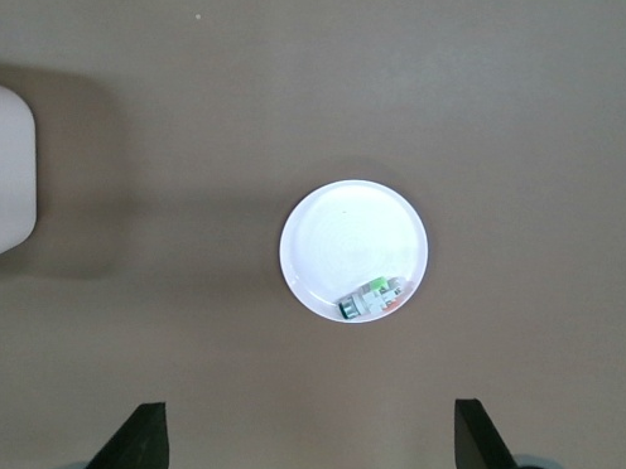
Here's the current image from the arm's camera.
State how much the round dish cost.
Can't tell from the photo.
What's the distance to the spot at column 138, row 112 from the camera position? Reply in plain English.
605 mm, roughly.
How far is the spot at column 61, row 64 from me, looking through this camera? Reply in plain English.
Maybe 598 mm.
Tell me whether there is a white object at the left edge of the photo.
Yes, a white object with rounded corners is partly visible at the left edge.
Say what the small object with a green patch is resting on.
It is resting on a round white dish.
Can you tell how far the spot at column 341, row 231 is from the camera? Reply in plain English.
Somewhere near 620 mm.
